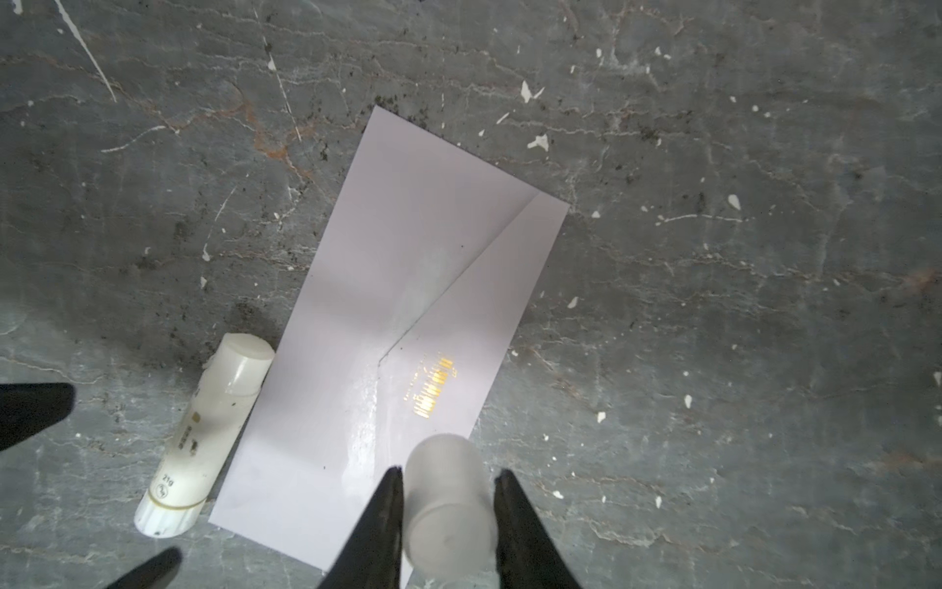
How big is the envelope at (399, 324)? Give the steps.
Real size ~ 22.0 cm
Edge pixels: (299, 559), (472, 156)
Apparent size = sqrt((472 - 299)**2 + (559 - 156)**2) = 439 px
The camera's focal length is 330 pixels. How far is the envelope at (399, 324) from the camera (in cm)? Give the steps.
Depth = focal length * real size / apparent size = 330 * 22.0 / 439 = 16.5 cm
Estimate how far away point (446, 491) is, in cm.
8.0
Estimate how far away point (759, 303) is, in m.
0.183
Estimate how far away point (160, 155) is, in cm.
16.2
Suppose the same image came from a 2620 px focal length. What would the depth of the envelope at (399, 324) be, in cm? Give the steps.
Depth = focal length * real size / apparent size = 2620 * 22.0 / 439 = 131.3 cm
